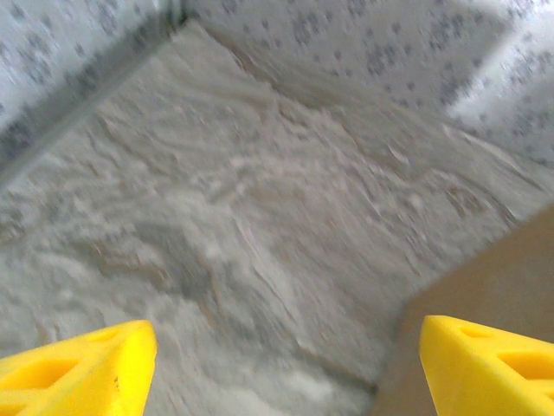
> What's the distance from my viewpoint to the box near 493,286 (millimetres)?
195 mm
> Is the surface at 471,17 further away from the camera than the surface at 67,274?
Yes
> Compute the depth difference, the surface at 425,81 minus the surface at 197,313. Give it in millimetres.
214 mm
